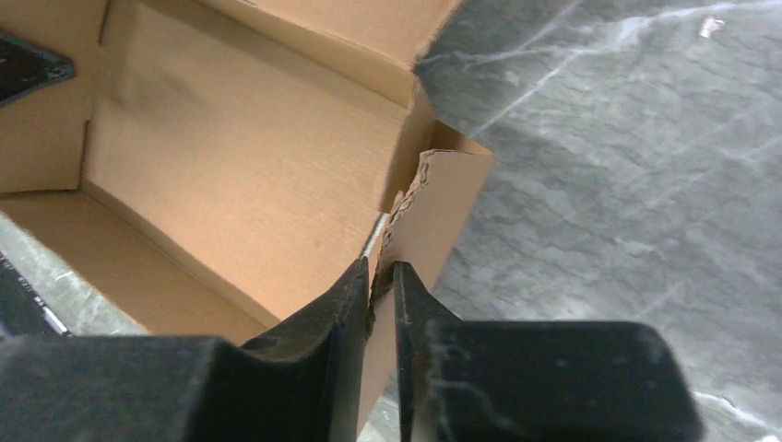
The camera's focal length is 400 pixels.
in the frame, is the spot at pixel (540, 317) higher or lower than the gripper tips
lower
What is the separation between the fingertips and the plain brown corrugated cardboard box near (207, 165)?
192 mm
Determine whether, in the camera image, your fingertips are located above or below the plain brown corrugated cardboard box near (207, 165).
below
